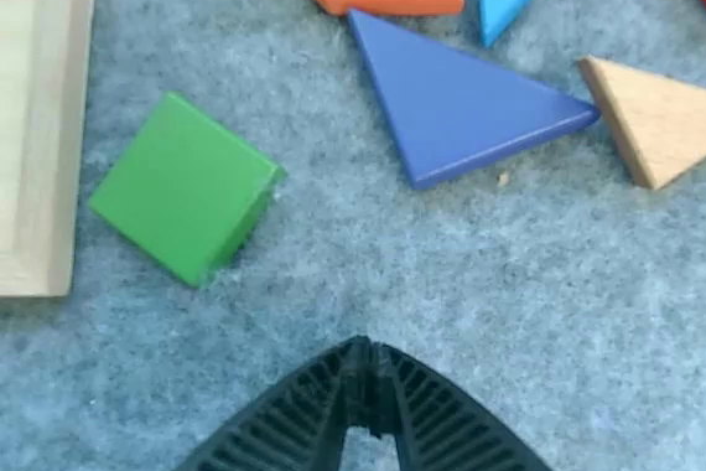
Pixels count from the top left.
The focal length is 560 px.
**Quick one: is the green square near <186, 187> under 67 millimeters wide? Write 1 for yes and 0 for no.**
1

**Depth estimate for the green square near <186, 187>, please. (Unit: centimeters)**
13.3

